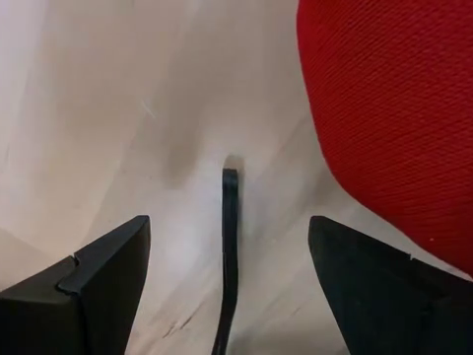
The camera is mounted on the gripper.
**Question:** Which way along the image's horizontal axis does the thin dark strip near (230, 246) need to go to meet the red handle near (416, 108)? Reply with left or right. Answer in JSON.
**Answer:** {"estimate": "right"}

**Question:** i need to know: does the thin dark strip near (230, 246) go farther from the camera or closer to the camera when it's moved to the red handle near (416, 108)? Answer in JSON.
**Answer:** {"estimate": "closer"}

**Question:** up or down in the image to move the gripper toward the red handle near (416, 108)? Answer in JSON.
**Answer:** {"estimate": "up"}

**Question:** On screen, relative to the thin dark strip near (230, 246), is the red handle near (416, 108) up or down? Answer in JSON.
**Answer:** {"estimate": "up"}

